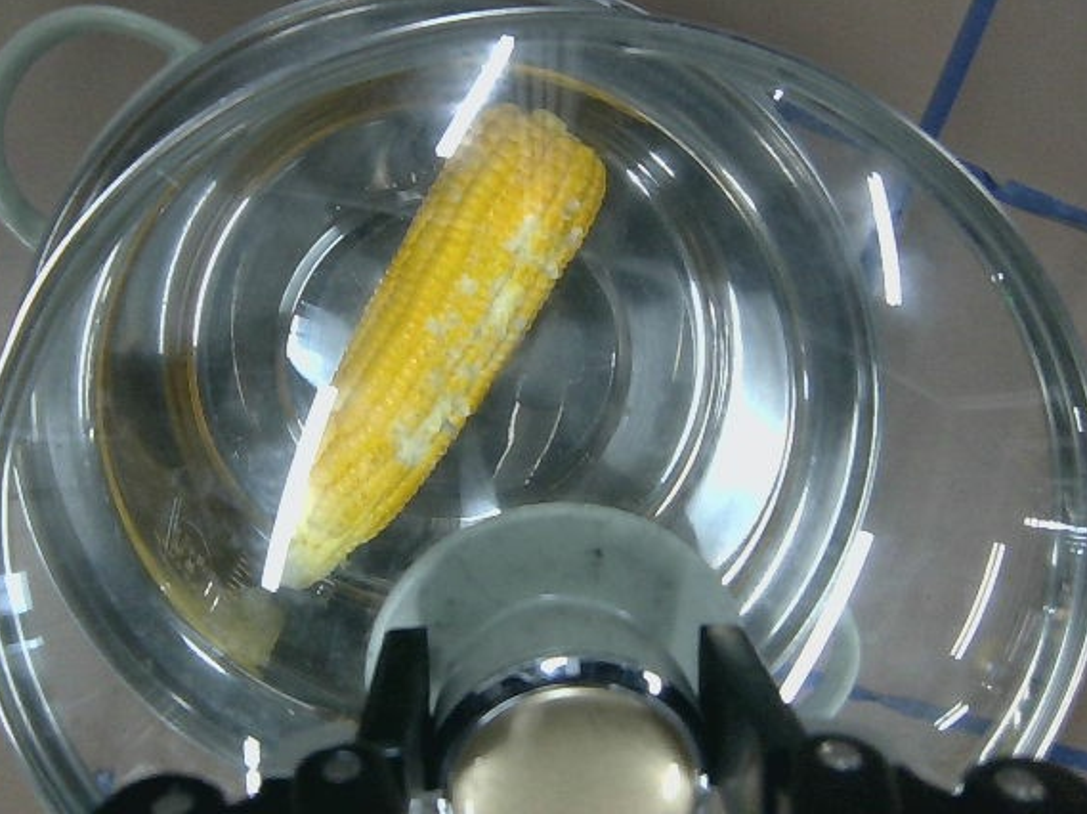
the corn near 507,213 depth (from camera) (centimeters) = 25.5
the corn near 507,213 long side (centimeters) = 15.3
